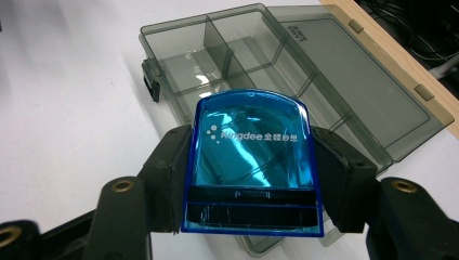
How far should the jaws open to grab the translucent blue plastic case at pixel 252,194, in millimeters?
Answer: ~43 millimeters
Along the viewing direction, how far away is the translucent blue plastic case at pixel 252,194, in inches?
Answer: ~2.9 inches
